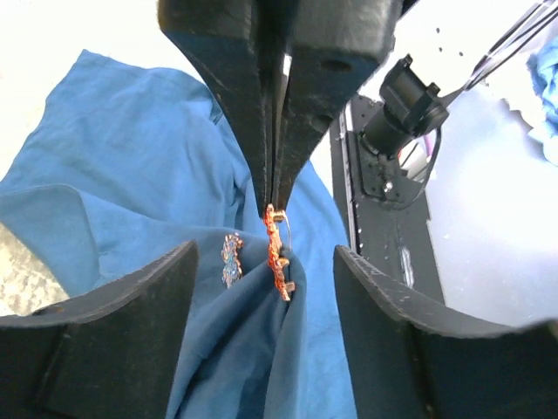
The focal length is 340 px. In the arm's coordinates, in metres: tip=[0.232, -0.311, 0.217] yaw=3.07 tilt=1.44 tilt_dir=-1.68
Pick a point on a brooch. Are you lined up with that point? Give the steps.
Brooch: at (277, 262)
Spot straight below the gripper: (264, 252)
Error right in the image ≈ 0.010 m
Error up in the image ≈ 0.001 m
Image right, in the arm's axes = (cos(yaw), sin(yaw)) = (cos(3.07), sin(3.07)) = (-0.997, 0.072)
Image up, in the arm's axes = (-sin(yaw), cos(yaw)) = (-0.072, -0.997)
Move = error right · image right + error up · image up = 0.010 · (-0.997, 0.072) + 0.001 · (-0.072, -0.997) = (-0.010, 0.000) m
New position = tip + move = (0.232, -0.311) + (-0.010, 0.000) = (0.222, -0.311) m
Length of the move = √((-0.010)² + 0.000²) = 0.010 m
Lined up (within 0.02 m)? 0.010 < 0.02, so yes
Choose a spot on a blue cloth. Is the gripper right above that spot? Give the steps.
Blue cloth: at (131, 169)
Spot straight below the gripper: (264, 252)
Error right in the image ≈ -0.100 m
Error up in the image ≈ 0.163 m
Image right, in the arm's axes = (cos(yaw), sin(yaw)) = (cos(3.07), sin(3.07)) = (-0.997, 0.072)
Image up, in the arm's axes = (-sin(yaw), cos(yaw)) = (-0.072, -0.997)
Move = error right · image right + error up · image up = -0.100 · (-0.997, 0.072) + 0.163 · (-0.072, -0.997) = (0.088, -0.170) m
New position = tip + move = (0.232, -0.311) + (0.088, -0.170) = (0.320, -0.481) m
Length of the move = √(0.088² + (-0.170)²) = 0.191 m
Lined up (within 0.02 m)? 0.191 ≥ 0.02, so no
